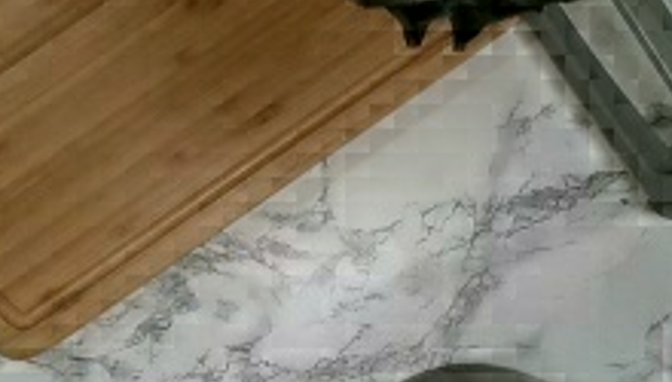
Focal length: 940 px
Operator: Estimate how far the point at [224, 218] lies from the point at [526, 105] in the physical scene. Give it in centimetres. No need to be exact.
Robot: 18
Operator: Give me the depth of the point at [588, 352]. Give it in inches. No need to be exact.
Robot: 21
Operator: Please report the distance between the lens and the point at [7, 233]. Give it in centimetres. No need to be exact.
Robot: 49
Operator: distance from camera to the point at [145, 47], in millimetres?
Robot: 498
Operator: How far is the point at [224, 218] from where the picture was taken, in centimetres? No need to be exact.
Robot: 50
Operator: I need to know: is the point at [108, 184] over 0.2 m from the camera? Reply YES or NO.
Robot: YES.
